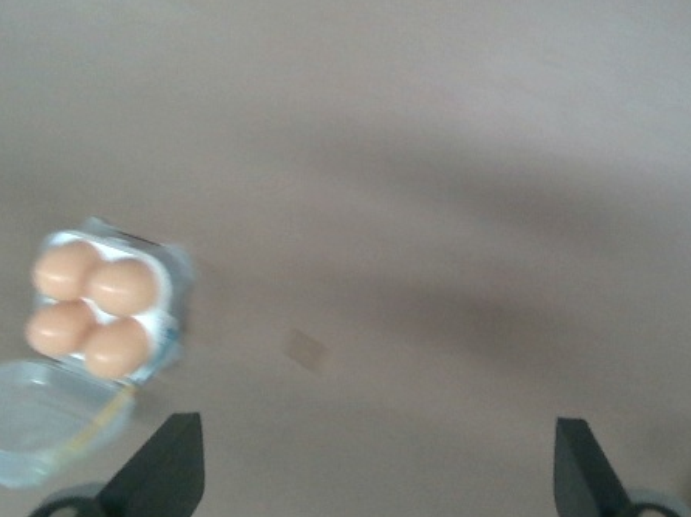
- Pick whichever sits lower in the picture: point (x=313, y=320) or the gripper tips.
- The gripper tips are lower in the picture.
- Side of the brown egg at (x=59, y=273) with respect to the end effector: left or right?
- Hmm, left.
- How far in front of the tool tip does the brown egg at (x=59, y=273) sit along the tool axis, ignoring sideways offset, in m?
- Estimated 0.245 metres.
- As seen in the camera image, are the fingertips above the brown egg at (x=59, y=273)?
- No.
